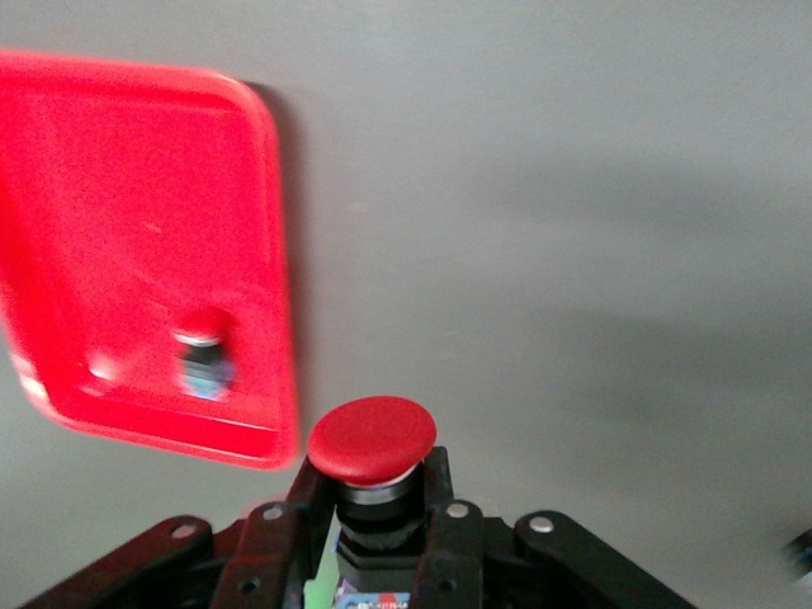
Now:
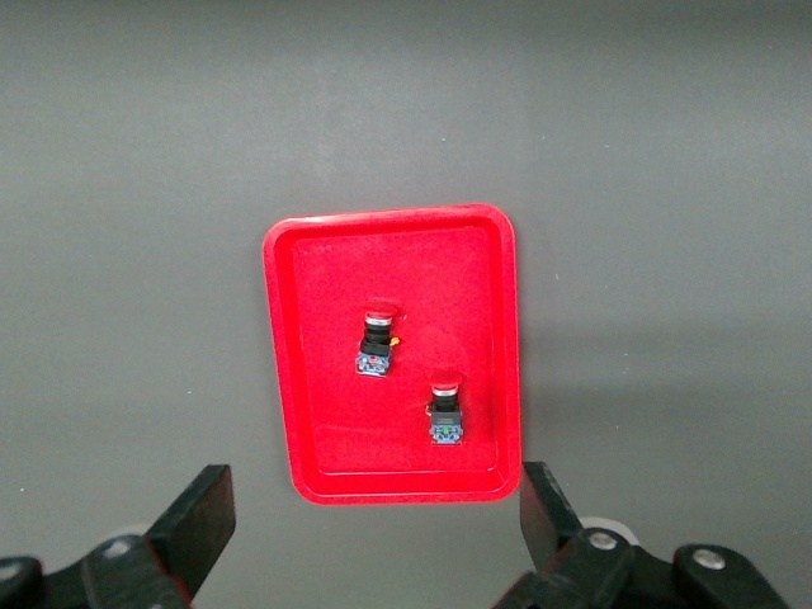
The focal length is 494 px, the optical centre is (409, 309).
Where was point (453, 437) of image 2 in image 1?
[208, 392]
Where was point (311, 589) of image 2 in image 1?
[89, 498]
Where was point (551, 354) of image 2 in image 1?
[344, 311]
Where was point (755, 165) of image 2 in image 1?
[706, 69]
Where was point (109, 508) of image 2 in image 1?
out of view
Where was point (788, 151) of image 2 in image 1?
[774, 50]
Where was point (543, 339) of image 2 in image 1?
[333, 289]
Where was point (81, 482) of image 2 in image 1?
out of view
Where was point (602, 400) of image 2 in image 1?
[408, 381]
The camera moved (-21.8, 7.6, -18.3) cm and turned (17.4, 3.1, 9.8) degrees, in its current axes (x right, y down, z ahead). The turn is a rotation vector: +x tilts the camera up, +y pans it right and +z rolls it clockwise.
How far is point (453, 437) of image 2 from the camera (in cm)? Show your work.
Same point in image 1: (208, 392)
Lens distortion: small
With the camera's turn undone = (208, 392) rotated by (-17.4, -3.1, -9.8) degrees = (183, 606)
Parallax in x = 183 - 453 = -270 px
Pixels from centre = 183 - 409 = -226 px
Depth = (focal length · move right - pixels from centre · move ahead) / parallax = (494 · (-21.8) - (-226) · (-18.3)) / (-270) = (-10769.2 - 4135.8) / (-270) = -14905 / (-270) = 55.2 cm
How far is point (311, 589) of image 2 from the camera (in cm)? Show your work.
Same point in image 1: (89, 498)
Lens distortion: small
With the camera's turn undone = (89, 498) rotated by (-17.4, -3.1, -9.8) degrees = (35, 787)
Parallax in x = 35 - 311 = -276 px
Pixels from centre = 35 - 409 = -374 px
Depth = (focal length · move right - pixels from centre · move ahead) / parallax = (494 · (-21.8) - (-374) · (-18.3)) / (-276) = (-10769.2 - 6844.2) / (-276) = -17613.4 / (-276) = 63.8 cm
